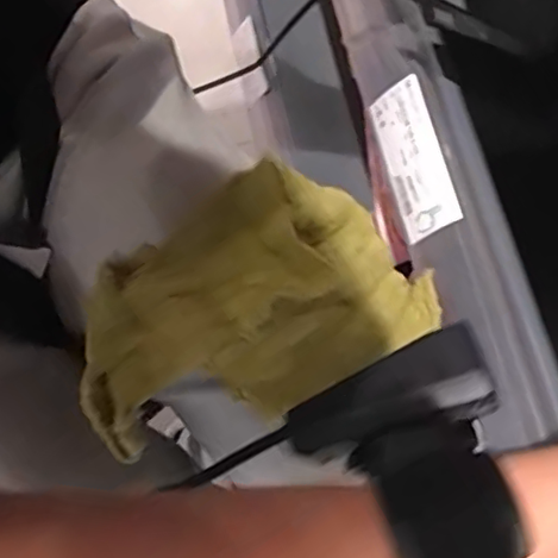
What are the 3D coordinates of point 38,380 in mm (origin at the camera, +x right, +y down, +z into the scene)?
(-134, 56, 385)

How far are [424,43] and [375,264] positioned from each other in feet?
0.465

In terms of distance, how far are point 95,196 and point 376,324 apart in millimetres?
179

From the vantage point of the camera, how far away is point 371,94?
42.8cm

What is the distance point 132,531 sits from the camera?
0.191 metres

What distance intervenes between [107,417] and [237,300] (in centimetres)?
7.9

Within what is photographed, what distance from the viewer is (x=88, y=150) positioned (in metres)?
0.397

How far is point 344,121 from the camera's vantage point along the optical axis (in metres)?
0.690

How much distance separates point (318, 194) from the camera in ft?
1.229

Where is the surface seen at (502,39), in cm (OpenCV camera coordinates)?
(11.0, -11.7, 33.3)

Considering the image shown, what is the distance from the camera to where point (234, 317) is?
12.47 inches

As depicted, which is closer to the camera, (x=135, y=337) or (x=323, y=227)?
(x=135, y=337)

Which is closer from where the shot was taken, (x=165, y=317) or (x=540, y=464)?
(x=540, y=464)

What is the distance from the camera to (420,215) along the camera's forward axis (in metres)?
0.394

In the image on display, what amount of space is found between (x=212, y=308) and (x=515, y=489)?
0.530 ft

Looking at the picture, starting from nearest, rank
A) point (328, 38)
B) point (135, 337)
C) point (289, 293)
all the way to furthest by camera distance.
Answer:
point (135, 337) → point (289, 293) → point (328, 38)

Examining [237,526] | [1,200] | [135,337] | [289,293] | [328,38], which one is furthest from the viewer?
[328,38]

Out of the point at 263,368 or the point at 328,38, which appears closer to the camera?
the point at 263,368

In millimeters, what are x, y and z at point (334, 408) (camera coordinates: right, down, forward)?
(19, 44, 235)

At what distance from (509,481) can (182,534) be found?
0.091m

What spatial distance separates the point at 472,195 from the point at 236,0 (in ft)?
1.609

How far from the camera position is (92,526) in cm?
19.1

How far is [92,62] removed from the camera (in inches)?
15.98
